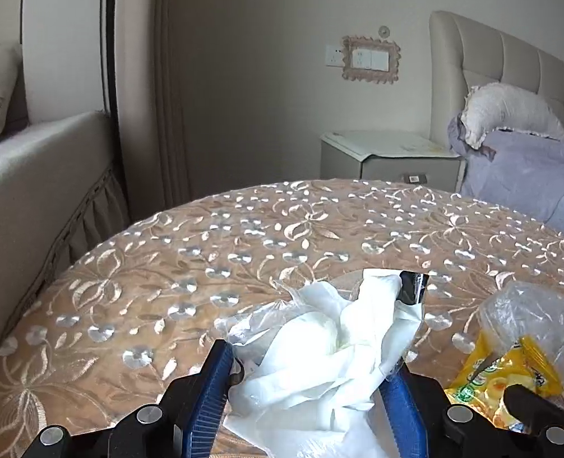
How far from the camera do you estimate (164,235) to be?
40.4 centimetres

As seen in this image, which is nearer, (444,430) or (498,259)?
(444,430)

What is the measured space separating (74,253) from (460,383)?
21.50 inches

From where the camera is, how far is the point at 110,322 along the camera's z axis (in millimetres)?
267

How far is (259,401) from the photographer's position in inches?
3.87

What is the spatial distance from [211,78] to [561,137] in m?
1.73

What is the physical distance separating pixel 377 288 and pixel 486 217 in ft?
1.52

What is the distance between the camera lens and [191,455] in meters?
0.07

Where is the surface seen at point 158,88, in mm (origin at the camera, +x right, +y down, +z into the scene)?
(-308, -357, 779)

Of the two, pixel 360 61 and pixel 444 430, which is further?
pixel 360 61

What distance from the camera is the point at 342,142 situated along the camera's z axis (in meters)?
1.29

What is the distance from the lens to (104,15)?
69.0cm

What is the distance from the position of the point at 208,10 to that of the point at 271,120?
0.52m

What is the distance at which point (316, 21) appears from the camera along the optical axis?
3.979ft

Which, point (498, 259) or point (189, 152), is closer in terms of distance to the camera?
point (498, 259)

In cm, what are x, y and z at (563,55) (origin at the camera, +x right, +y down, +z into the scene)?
(176.4, -120.6, 145.7)

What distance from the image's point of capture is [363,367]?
3.69 inches

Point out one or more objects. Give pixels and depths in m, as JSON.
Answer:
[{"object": "crumpled white plastic bag", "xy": [334, 369], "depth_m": 0.096}, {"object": "nightstand", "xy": [390, 156], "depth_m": 1.154}]
